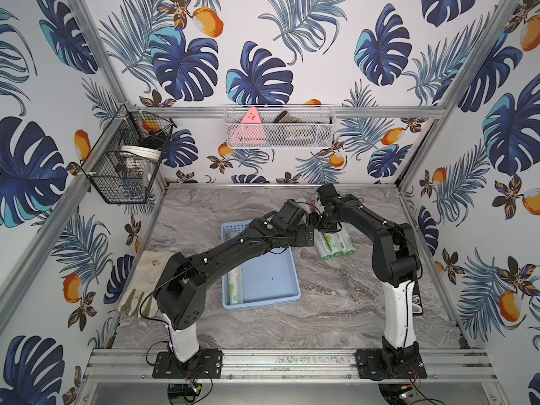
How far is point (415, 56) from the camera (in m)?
0.828
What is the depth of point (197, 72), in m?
0.866
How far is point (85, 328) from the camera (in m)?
0.744
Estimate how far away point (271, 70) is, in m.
0.860
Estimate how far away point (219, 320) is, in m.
0.847
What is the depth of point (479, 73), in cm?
82.3
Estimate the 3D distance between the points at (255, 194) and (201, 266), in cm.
74.5
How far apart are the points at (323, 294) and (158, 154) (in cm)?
74.9
